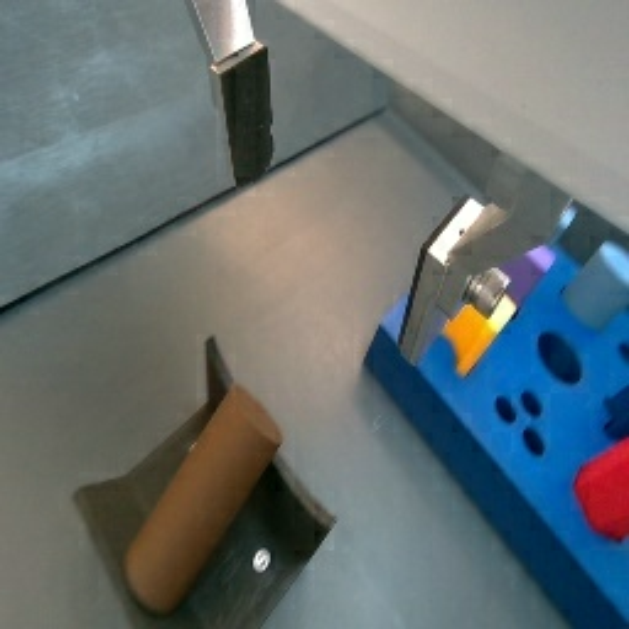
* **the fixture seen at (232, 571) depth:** 25.8 cm
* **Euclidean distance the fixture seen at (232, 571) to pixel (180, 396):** 11.1 cm
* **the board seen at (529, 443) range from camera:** 31.3 cm
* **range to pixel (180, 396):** 31.4 cm
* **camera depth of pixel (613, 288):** 34.0 cm
